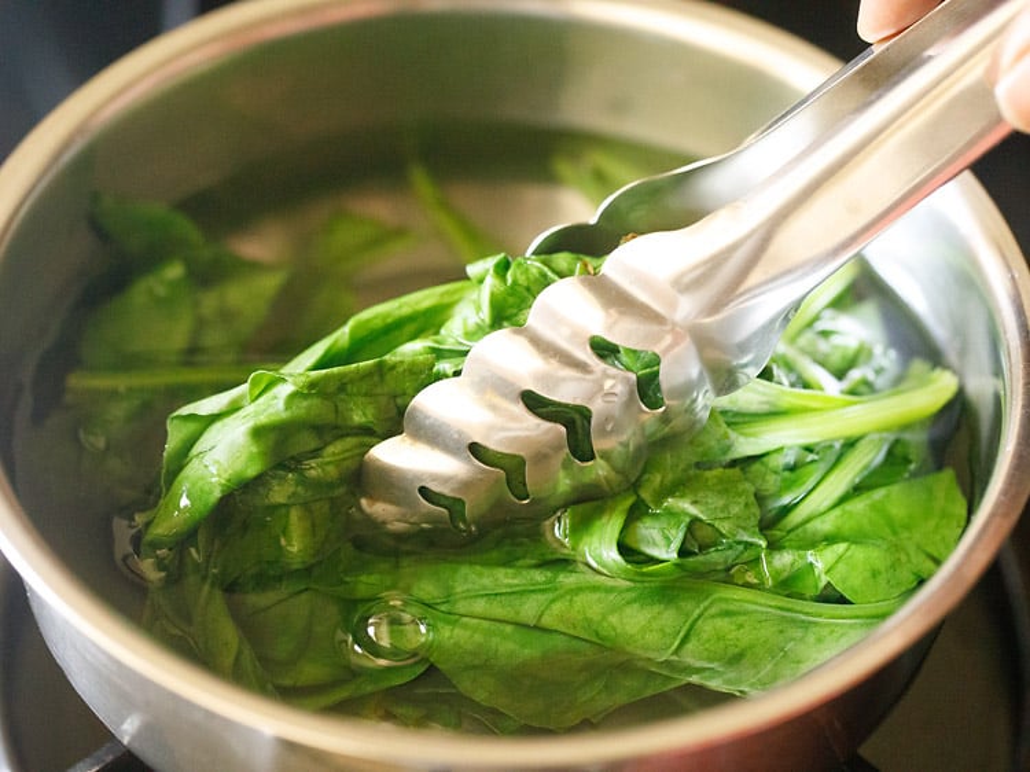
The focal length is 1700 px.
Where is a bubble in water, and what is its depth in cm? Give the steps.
Position in the image: (387, 633)
Edge pixels: (341, 646), (429, 624)
Size in pixels = sqrt((429 - 341)^2 + (646 - 624)^2) = 91 px
Actual size ≈ 1.6 cm
Distance = focal length * actual size / size in pixels = 1700 * 1.6 / 91 = 29.9 cm
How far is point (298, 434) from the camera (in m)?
0.29
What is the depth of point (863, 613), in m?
0.29
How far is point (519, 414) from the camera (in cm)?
28.6
